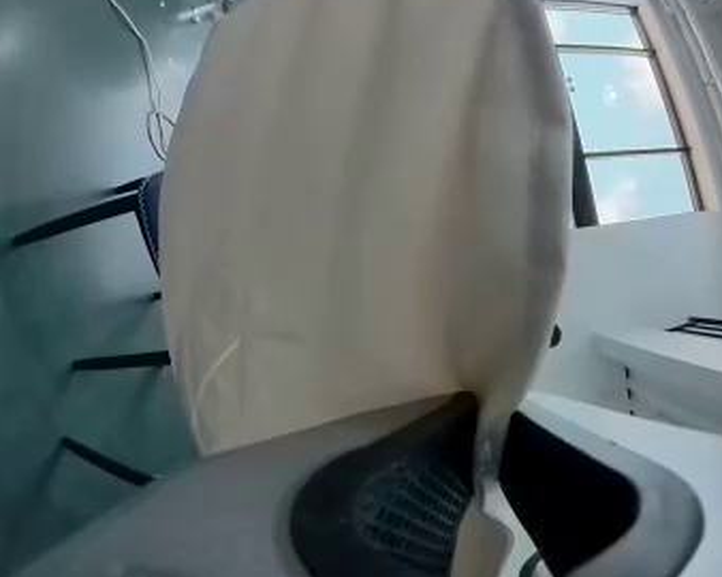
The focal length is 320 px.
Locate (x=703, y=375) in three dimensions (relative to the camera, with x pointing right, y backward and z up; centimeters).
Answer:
(201.5, -125.3, -65.4)

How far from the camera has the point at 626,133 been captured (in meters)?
2.662

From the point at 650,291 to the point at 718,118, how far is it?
2.407m

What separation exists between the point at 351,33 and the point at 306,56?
0.025 m

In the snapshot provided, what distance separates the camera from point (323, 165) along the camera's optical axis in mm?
133

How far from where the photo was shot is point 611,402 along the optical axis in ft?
8.507

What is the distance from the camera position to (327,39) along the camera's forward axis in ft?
0.428

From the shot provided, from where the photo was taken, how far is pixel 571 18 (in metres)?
2.752

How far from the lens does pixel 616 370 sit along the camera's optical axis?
8.409 feet

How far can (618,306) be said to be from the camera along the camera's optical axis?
8.296 feet

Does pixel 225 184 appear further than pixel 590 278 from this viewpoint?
No

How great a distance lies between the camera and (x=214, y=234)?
16.8cm

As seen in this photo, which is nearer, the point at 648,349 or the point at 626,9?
the point at 648,349

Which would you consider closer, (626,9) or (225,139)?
(225,139)

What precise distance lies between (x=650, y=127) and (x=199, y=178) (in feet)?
15.361

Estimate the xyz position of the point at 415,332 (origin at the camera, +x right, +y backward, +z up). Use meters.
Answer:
(0.018, -0.109, -0.015)

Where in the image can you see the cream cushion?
[359, 191]

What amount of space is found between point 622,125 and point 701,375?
3.129m
